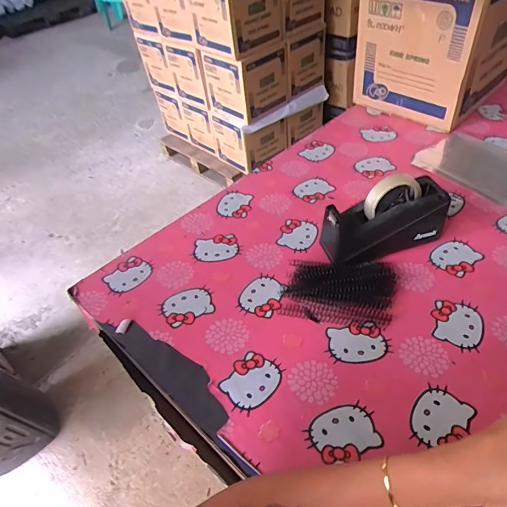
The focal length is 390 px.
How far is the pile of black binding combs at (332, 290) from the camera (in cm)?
62.6
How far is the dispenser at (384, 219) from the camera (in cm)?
65.4
